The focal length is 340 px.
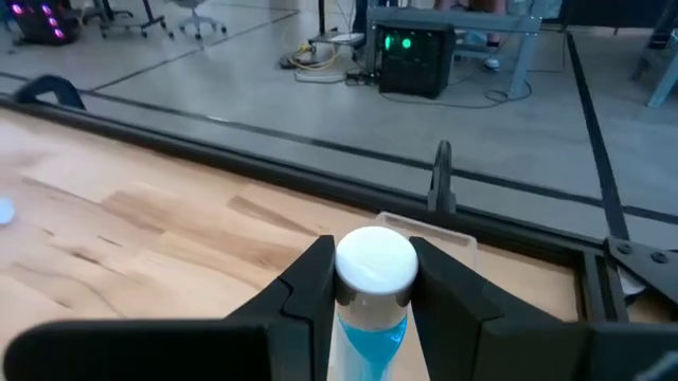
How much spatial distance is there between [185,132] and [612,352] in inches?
98.78

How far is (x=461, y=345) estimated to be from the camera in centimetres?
6.7

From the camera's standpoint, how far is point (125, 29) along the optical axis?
4621mm

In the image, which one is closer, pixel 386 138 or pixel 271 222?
pixel 271 222

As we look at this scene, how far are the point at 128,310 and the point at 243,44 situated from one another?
4.18 meters

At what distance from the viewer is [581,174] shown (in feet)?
5.90

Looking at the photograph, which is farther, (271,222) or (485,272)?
(271,222)

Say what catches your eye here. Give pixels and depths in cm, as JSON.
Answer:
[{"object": "white cap", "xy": [373, 286], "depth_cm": 8.6}]

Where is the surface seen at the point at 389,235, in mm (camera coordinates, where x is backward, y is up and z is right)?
(-98, -12, 14)

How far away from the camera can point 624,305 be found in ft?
0.71

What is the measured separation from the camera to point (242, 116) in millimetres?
2469

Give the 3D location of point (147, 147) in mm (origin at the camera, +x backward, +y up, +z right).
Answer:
(-414, 54, -232)

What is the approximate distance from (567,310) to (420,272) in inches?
8.24

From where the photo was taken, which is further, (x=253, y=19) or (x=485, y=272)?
(x=253, y=19)

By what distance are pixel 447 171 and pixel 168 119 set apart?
259.1cm

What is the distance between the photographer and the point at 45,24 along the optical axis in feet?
12.66

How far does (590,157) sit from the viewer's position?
75.48 inches

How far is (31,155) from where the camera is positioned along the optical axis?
40.9 cm
